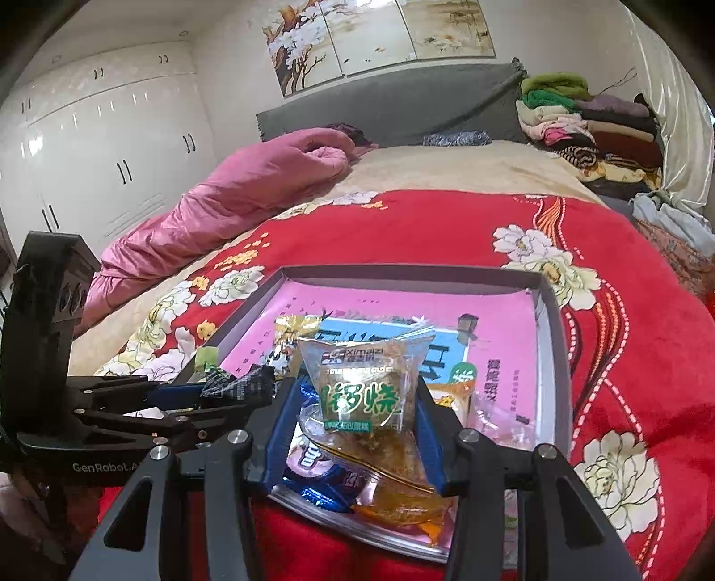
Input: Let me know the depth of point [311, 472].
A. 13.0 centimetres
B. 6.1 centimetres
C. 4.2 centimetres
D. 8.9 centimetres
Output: A
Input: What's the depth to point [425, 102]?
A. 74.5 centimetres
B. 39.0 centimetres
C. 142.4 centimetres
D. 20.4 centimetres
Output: C
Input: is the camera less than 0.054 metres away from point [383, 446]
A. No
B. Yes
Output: A
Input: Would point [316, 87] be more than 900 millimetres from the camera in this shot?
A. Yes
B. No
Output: A
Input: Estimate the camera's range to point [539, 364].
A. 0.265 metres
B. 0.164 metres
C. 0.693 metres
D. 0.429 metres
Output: B
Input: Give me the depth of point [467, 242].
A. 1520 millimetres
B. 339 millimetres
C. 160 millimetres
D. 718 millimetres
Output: B
